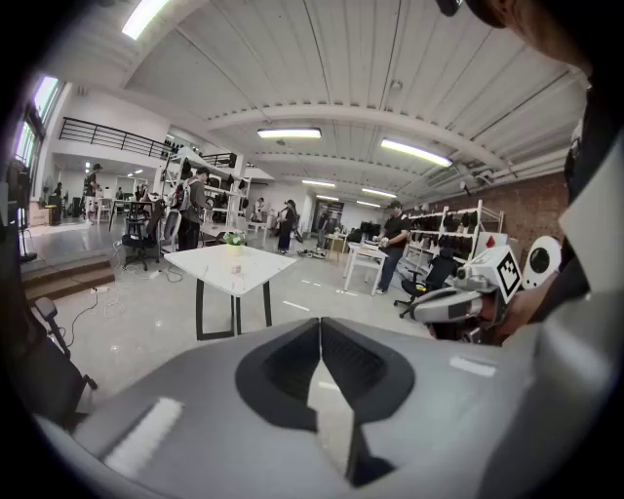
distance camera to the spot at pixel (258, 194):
5225 mm
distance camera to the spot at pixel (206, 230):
2290 mm
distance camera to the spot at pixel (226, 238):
1017 mm
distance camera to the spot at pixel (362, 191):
4881 mm
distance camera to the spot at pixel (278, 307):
1723 mm
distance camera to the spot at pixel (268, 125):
2360 mm
